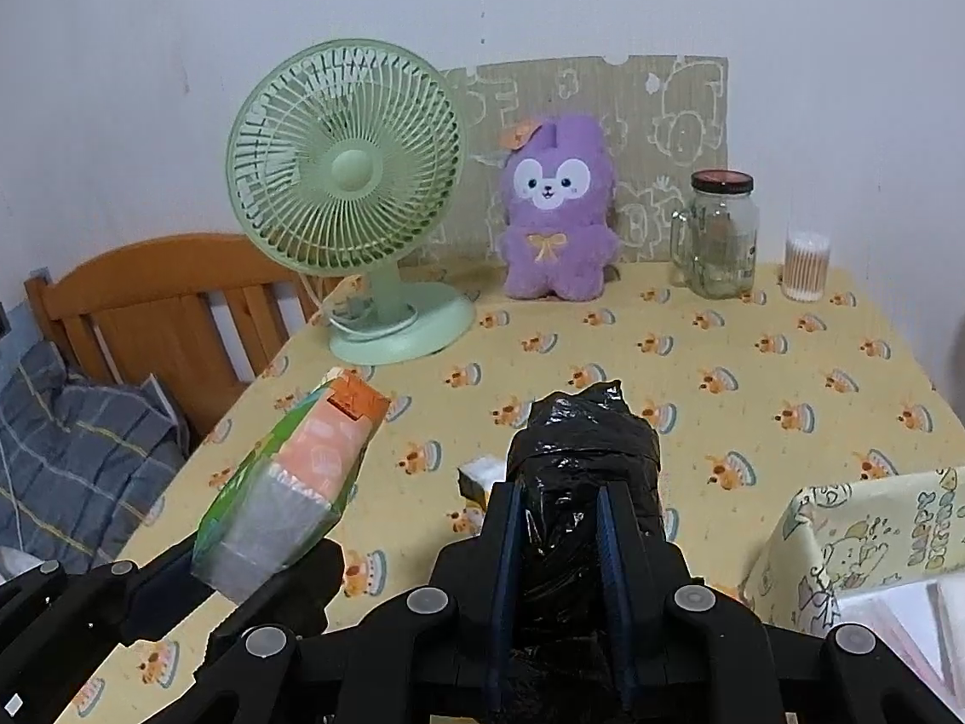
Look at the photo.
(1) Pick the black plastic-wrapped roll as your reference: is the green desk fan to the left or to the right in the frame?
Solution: left
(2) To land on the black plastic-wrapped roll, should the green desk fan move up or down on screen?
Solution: down
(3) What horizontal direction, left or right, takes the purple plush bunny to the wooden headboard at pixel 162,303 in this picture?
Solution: left
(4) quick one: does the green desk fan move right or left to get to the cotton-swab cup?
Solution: right
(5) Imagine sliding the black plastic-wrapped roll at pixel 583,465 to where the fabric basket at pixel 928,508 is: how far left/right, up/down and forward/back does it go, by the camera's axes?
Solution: right by 6.9 inches, then down by 1.8 inches, then forward by 3.2 inches
